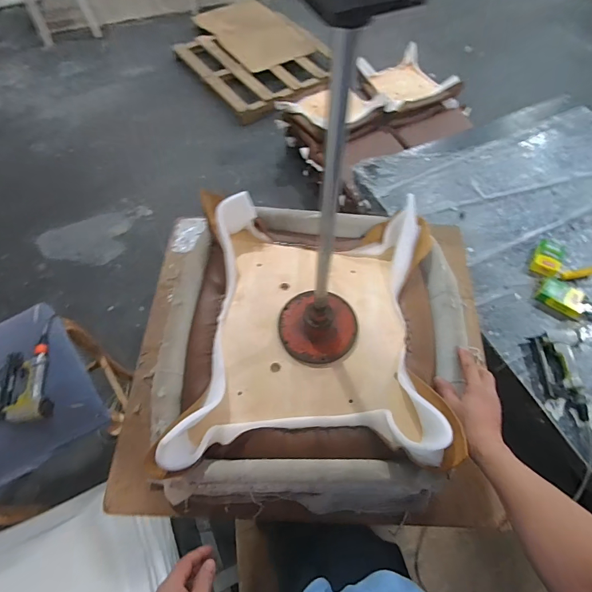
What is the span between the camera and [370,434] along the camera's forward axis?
59.5cm

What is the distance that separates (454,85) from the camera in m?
2.37

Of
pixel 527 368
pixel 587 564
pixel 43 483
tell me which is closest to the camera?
pixel 587 564

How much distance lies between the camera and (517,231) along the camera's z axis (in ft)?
4.18

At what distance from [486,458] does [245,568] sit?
1019 millimetres

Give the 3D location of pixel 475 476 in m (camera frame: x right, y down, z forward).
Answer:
(0.298, 0.300, 0.588)

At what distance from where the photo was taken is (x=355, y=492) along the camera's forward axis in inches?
22.53

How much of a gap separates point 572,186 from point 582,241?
27.8 cm

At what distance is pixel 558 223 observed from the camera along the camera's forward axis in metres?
1.30

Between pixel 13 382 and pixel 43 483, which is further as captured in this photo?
pixel 43 483

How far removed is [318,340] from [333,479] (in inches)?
9.27

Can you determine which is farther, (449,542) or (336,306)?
(449,542)

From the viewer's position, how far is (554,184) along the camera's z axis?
4.540ft

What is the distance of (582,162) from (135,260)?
2.17 m

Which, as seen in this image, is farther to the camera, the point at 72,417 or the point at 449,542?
the point at 449,542

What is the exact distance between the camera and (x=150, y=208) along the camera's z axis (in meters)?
2.37

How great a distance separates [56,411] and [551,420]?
129.1cm

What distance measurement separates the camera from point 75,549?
113.4 centimetres

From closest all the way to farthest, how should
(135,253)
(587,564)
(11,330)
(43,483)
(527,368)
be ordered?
(587,564)
(527,368)
(11,330)
(43,483)
(135,253)

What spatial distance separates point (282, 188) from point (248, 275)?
174.8 cm

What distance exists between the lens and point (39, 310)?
1.18 metres

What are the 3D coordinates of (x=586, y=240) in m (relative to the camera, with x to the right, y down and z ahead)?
(0.958, -0.178, 1.228)

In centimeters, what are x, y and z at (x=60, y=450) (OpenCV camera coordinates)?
(-101.1, 67.3, 162.7)
